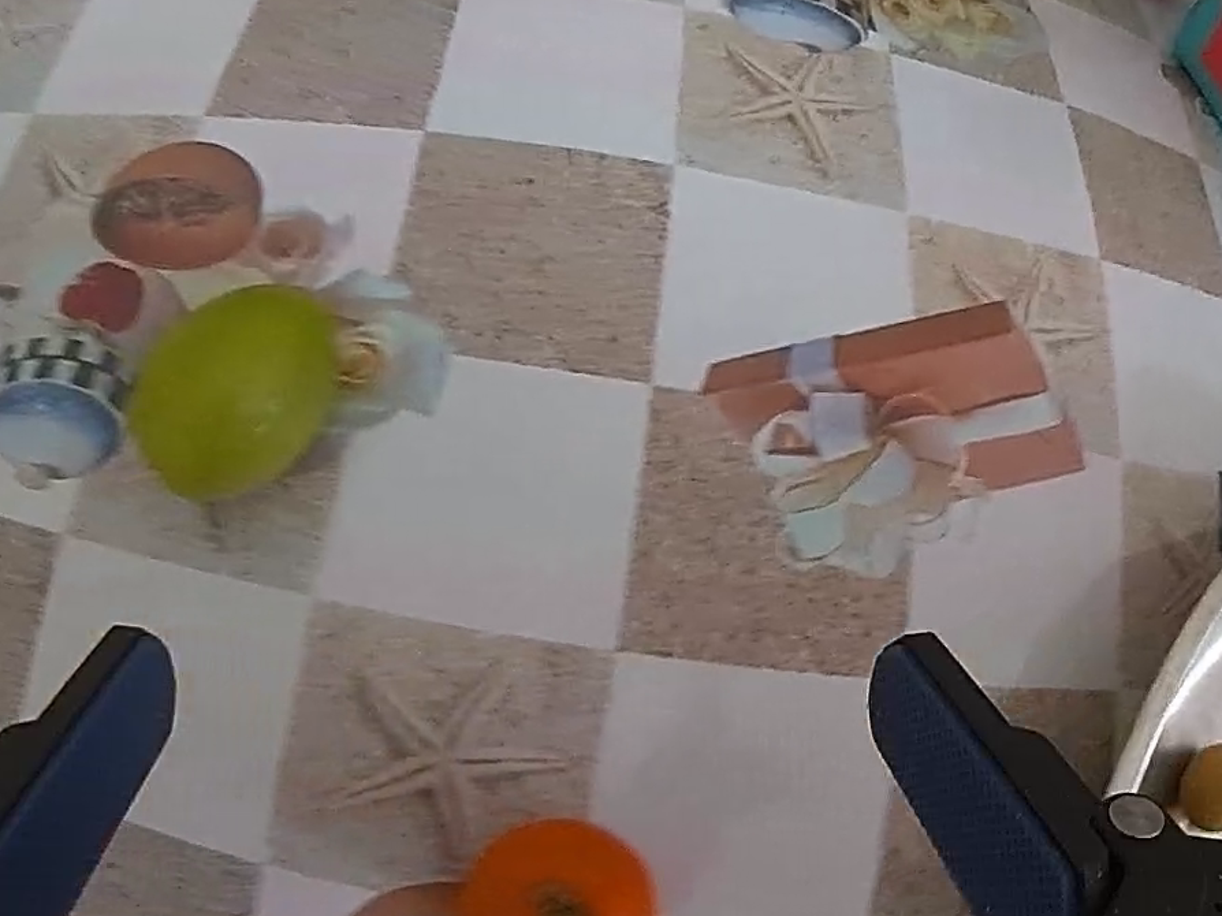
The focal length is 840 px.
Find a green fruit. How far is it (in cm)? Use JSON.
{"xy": [238, 383], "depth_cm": 16.0}
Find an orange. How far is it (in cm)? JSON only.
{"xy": [557, 908], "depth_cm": 12.5}
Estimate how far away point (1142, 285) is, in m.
0.200
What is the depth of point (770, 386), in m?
0.191
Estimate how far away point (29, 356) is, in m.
0.198
